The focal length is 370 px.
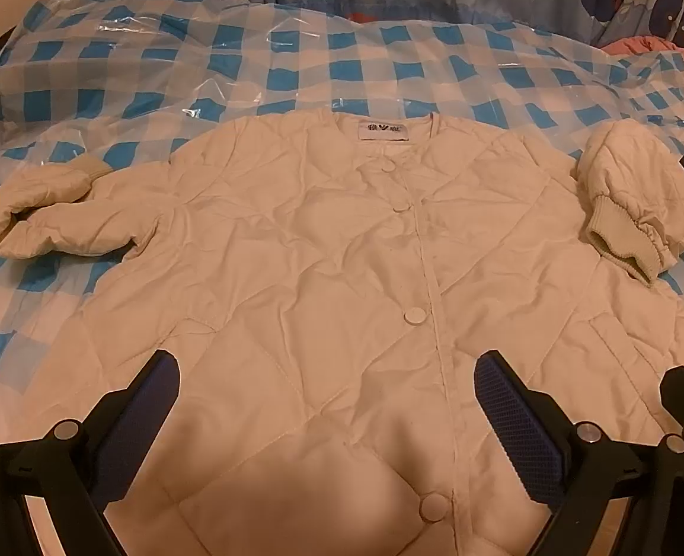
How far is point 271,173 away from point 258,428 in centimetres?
28.3

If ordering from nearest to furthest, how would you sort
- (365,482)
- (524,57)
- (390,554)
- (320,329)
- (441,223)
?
(390,554), (365,482), (320,329), (441,223), (524,57)

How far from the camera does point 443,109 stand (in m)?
0.523

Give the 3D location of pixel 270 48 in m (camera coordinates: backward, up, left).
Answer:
(-0.583, 0.430, 0.131)

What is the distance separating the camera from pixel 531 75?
0.553m

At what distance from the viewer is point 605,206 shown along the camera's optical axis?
1.014 ft

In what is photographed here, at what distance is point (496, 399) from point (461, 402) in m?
0.131

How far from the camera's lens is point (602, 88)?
0.528 meters

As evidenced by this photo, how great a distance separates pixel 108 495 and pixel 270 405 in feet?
0.516

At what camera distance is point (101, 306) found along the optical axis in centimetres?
26.2

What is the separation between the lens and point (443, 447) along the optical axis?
0.193 m

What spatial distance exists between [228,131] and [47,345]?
34.4 cm

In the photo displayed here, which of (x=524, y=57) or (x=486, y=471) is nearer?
(x=486, y=471)

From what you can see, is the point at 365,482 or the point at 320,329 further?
the point at 320,329

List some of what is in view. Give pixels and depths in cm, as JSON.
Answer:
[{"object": "cream jacket", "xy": [326, 292], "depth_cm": 27.8}]

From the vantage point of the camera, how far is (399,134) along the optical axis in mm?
486

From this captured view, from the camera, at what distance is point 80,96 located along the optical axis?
0.429 metres

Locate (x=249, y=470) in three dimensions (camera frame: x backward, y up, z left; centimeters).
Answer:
(-18.3, -11.0, 5.1)
